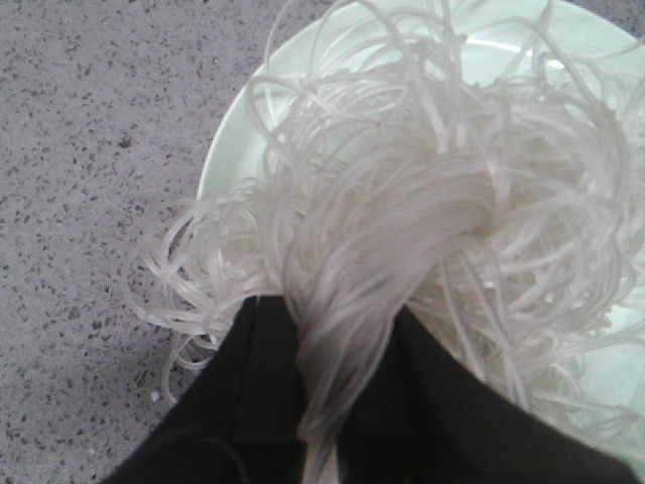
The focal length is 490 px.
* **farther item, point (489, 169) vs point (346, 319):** Point (489, 169)
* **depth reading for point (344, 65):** 181 millimetres
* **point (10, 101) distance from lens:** 200 millimetres
